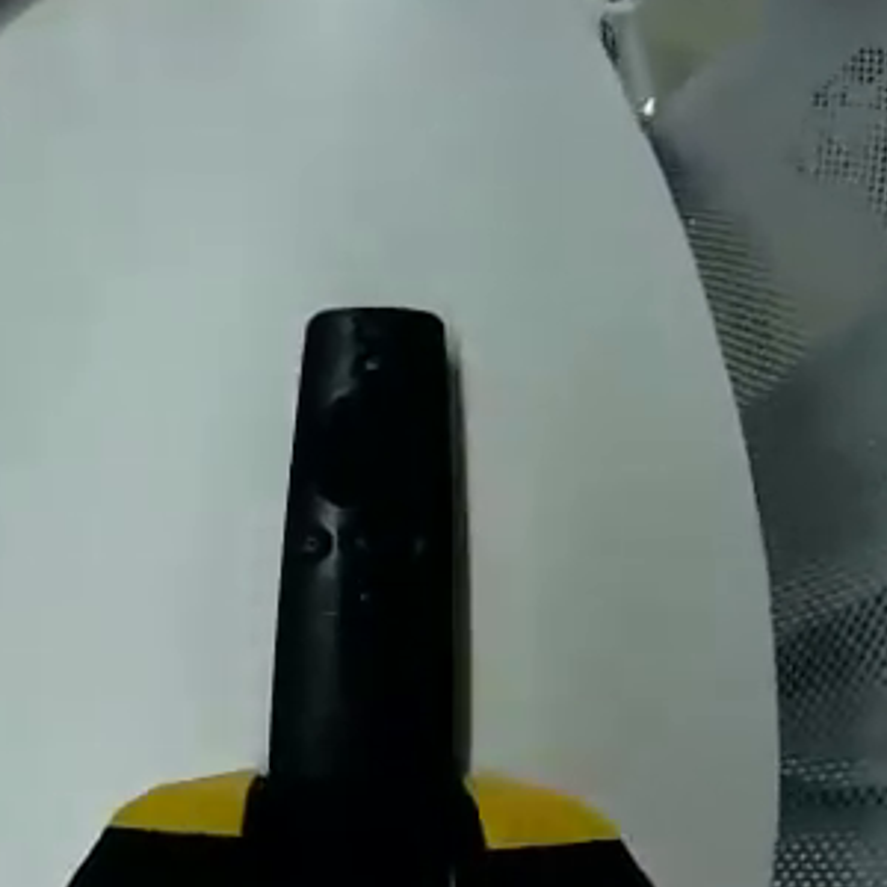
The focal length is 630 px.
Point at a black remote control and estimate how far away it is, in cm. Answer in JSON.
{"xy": [359, 793], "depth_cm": 10.7}
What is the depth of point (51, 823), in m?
0.119
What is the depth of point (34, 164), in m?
0.228
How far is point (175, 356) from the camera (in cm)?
17.6
